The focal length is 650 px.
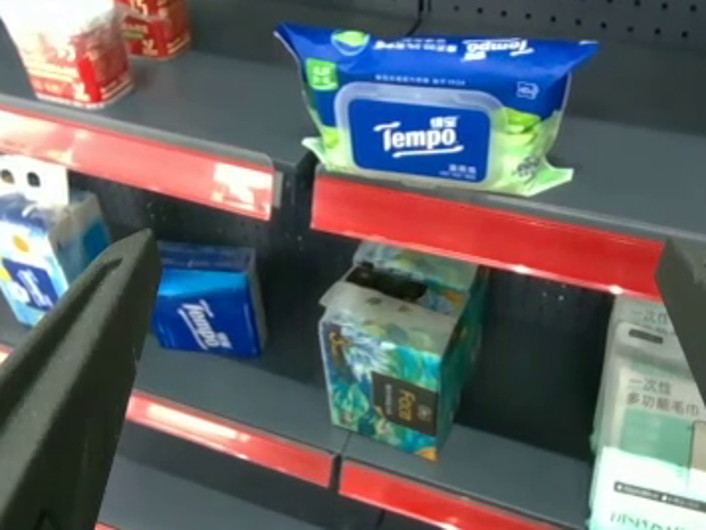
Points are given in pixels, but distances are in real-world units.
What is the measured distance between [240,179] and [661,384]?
490mm

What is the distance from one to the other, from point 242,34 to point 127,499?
75.3cm

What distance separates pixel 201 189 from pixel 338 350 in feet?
0.767

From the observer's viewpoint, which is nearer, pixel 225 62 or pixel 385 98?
pixel 385 98

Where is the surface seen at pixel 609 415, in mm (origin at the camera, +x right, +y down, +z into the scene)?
(272, 160, 683)

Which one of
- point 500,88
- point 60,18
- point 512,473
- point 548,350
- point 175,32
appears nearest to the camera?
point 500,88

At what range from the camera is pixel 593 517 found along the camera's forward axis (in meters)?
0.652

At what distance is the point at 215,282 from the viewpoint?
29.84 inches

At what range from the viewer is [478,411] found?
0.782m

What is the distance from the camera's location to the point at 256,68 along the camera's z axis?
600 mm

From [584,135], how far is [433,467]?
0.396m

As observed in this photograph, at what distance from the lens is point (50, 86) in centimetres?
54.6

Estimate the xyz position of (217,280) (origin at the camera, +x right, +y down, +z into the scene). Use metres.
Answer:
(-0.155, 0.019, 0.758)

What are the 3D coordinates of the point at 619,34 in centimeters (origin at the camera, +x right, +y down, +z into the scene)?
(25.4, -21.8, 62.5)

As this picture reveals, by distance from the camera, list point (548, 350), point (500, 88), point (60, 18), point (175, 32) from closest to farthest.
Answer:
point (500, 88)
point (60, 18)
point (175, 32)
point (548, 350)

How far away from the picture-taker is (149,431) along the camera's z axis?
1125 millimetres

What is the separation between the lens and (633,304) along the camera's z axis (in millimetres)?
734

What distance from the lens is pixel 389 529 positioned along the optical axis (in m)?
1.000

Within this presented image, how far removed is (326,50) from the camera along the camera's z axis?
428mm

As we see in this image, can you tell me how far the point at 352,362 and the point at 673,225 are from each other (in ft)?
1.130

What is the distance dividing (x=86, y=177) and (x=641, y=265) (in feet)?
2.359

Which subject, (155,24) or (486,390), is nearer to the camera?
(155,24)
